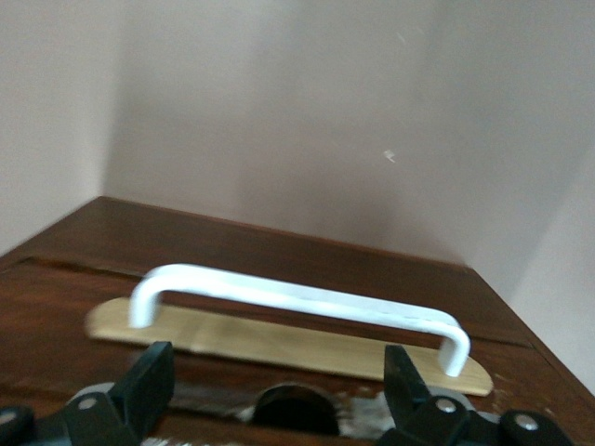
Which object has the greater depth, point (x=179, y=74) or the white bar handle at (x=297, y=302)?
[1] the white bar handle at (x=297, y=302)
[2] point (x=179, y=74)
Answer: 2
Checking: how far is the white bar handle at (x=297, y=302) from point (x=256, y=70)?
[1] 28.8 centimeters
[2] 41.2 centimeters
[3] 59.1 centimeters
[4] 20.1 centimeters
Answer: 4
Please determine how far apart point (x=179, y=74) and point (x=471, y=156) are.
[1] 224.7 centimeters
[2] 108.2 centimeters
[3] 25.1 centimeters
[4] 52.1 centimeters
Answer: 3
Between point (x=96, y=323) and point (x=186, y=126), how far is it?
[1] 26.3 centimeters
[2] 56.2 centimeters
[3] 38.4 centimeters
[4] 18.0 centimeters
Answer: 4
